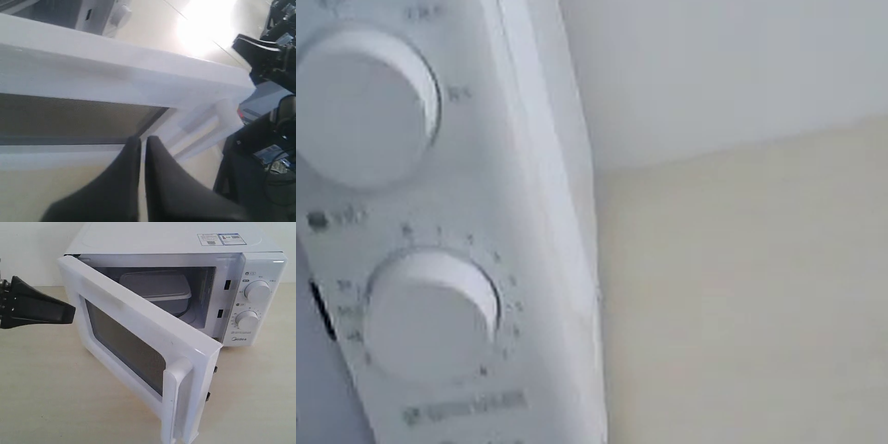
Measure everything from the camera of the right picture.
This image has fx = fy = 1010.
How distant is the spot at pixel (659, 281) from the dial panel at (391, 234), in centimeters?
25.1 cm
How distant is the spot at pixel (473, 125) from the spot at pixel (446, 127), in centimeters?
0.8 cm
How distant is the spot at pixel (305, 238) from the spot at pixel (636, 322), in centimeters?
23.0 cm
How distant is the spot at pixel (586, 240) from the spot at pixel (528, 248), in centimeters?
12.5 cm
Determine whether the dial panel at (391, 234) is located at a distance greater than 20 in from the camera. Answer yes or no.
No
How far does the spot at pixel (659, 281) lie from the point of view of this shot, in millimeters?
563 mm
